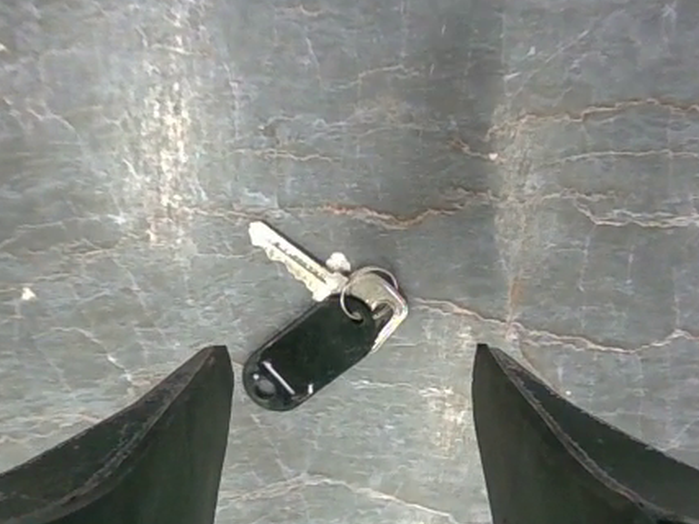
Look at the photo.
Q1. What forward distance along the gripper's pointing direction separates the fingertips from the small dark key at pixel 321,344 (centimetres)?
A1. 4.1 centimetres

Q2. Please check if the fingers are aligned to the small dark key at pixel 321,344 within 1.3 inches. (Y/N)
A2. N

